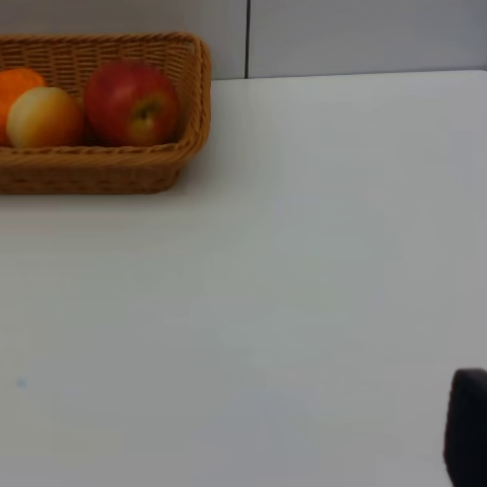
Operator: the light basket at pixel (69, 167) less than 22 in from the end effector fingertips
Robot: Yes
